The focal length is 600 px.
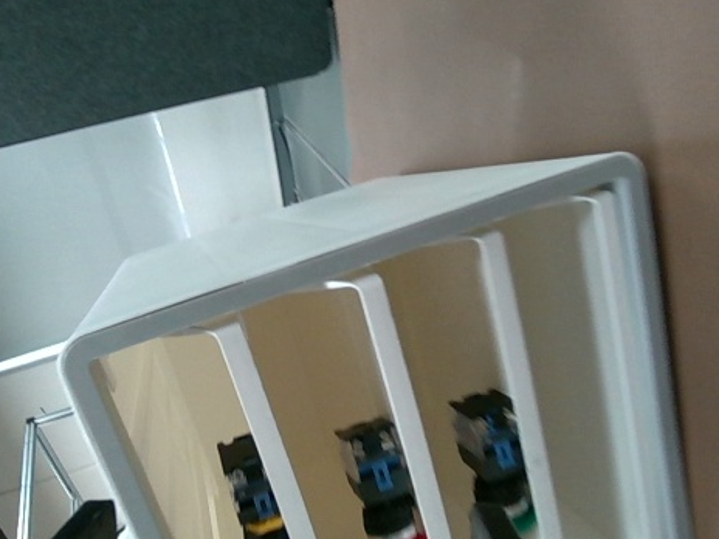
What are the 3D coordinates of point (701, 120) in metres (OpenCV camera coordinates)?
(0.155, -0.067, 0.282)

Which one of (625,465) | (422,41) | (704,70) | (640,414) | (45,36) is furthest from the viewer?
(45,36)

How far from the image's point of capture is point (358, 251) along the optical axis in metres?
0.269

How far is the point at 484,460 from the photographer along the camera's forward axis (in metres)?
0.327

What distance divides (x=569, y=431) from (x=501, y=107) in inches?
8.87

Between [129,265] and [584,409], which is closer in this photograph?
[584,409]

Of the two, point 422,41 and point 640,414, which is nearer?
point 640,414

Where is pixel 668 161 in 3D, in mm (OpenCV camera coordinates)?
(152, -53, 305)

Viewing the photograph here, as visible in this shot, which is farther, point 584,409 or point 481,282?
point 584,409

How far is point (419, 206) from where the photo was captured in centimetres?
31.7

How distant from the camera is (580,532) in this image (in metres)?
0.415

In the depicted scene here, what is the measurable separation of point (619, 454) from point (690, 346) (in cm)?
8.8

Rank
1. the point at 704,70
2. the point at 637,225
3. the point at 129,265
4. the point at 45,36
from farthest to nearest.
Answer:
the point at 45,36 > the point at 129,265 > the point at 637,225 > the point at 704,70

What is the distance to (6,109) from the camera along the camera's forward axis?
7.809ft

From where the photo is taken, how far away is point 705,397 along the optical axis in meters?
0.321

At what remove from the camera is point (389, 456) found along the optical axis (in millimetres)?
325

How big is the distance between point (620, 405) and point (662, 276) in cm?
7.9

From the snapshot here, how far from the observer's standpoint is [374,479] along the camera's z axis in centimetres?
32.4

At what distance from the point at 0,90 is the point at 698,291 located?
2.672 metres

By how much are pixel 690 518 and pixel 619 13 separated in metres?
0.287

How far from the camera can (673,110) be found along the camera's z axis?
295 millimetres

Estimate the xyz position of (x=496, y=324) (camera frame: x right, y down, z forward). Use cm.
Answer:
(7.0, 2.9, 31.2)

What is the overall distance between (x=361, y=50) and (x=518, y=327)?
1.374 feet
